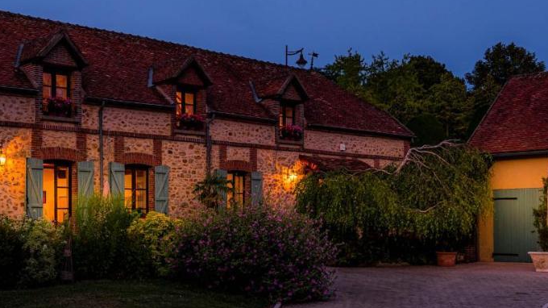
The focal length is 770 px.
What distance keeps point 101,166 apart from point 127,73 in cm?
312

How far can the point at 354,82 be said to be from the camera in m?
37.0

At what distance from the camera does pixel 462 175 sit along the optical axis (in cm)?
2004

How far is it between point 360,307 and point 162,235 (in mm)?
4414

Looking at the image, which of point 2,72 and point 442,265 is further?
point 442,265

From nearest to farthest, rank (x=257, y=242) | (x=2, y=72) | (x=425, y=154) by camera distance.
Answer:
(x=257, y=242), (x=2, y=72), (x=425, y=154)

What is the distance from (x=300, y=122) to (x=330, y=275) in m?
10.1

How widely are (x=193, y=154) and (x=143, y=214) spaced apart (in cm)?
265

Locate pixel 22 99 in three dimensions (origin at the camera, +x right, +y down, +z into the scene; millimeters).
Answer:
(-5617, -1200, 16652)

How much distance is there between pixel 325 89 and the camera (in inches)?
1053

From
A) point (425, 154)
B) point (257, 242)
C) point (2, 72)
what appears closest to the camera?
point (257, 242)

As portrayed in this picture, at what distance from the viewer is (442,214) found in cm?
1961

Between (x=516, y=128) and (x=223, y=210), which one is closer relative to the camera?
(x=223, y=210)

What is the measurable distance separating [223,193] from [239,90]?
384cm

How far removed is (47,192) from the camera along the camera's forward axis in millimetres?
17354

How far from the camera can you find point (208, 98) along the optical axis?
2115cm

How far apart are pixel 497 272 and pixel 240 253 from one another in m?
7.66

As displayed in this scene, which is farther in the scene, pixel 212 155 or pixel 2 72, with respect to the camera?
pixel 212 155

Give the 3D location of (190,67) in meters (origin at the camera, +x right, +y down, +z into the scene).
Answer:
(-2.21, -2.30, 20.21)

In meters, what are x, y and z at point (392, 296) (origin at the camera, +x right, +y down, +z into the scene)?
(2.02, 2.45, 13.80)

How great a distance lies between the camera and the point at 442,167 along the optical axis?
66.2ft

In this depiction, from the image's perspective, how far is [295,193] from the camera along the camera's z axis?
20538mm

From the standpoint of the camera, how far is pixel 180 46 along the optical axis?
2332 centimetres
